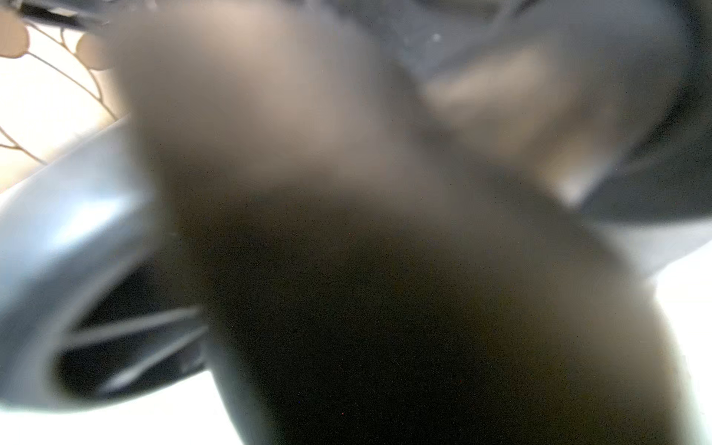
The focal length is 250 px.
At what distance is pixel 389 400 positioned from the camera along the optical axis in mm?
67

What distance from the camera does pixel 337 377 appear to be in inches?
2.74

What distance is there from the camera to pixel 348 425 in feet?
0.21

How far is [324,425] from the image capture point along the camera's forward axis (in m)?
0.06

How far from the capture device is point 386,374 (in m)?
0.07

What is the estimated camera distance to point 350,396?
0.07 meters
